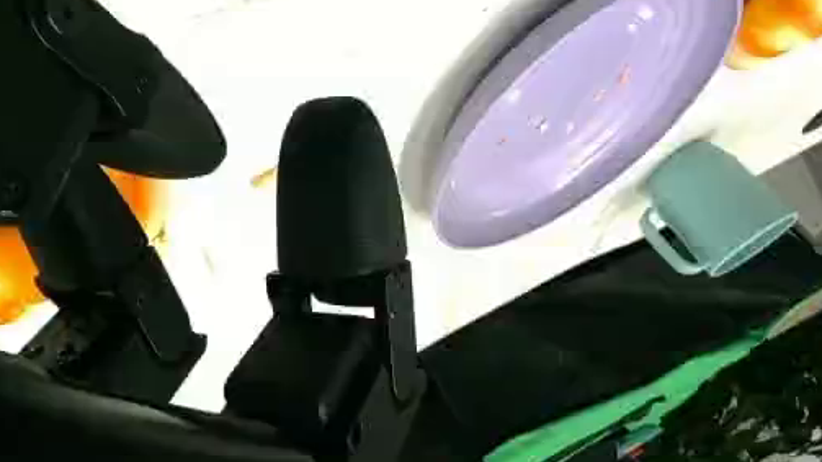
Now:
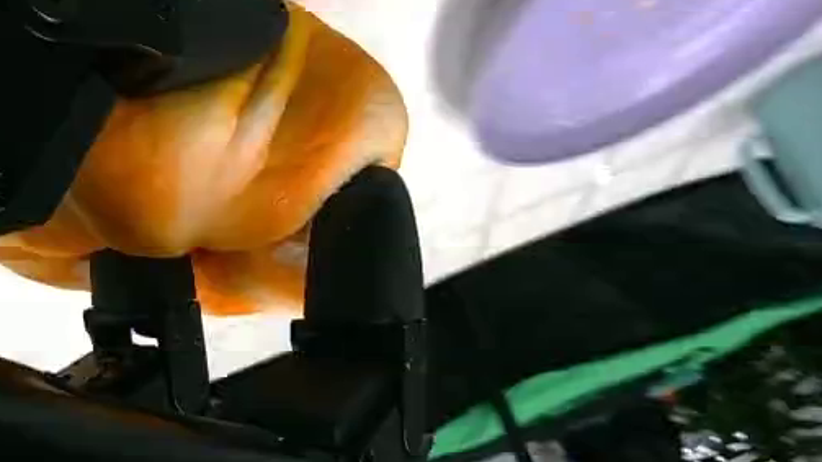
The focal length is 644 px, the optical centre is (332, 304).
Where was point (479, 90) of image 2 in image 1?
[436, 196]
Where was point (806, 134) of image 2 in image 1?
[688, 205]
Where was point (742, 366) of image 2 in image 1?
[707, 421]
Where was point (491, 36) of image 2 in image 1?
[440, 158]
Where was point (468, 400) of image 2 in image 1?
out of view
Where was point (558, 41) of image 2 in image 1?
[488, 156]
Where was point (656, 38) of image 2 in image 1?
[558, 146]
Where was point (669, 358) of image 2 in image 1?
[627, 411]
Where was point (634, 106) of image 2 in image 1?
[552, 196]
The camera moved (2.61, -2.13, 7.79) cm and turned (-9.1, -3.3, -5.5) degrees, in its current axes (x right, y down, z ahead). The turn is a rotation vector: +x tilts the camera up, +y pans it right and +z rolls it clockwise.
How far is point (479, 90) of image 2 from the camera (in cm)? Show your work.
Same point in image 1: (436, 196)
Lens distortion: small
Without the rotation = (436, 196) rotated by (9.1, 3.3, 5.5) degrees = (495, 98)
Shift in x = 495 − 479 = 16 px
Pixels from centre = 495 − 332 = 163 px
Depth = (focal length × move right − pixels from centre × move ahead) ÷ shift = (644 × 2.61 − 163 × 7.79) ÷ 16 = (1680.84 − 1269.77) ÷ 16 = 411.07 ÷ 16 = 25.7 cm
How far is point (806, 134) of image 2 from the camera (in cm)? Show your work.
Same point in image 1: (688, 205)
Lens distortion: small
Without the rotation = (688, 205) rotated by (9.1, 3.3, 5.5) degrees = (765, 131)
Shift in x = 765 − 806 = -41 px
Pixels from centre = 765 − 332 = 433 px
Depth = (focal length × move right − pixels from centre × move ahead) ÷ shift = (644 × 2.61 − 433 × 7.79) ÷ (-41) = (1680.84 − 3373.07) ÷ (-41) = -1692.23 ÷ (-41) = 41.3 cm
